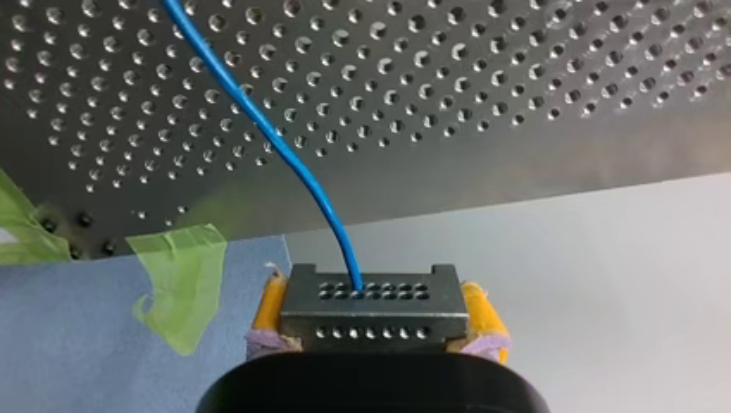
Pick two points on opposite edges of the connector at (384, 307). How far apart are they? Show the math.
Real span ~ 4.0 cm
Edges: (281, 307), (466, 307)
Apparent span = 466 - 281 = 185 px
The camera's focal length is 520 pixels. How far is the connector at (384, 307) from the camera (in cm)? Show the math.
Depth = focal length * real span / apparent span = 520 * 4.0 / 185 = 11.2 cm
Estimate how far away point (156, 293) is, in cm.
40.9
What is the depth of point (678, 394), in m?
0.679
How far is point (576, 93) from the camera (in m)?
0.297
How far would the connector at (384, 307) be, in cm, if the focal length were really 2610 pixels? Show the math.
Depth = focal length * real span / apparent span = 2610 * 4.0 / 185 = 56.4 cm
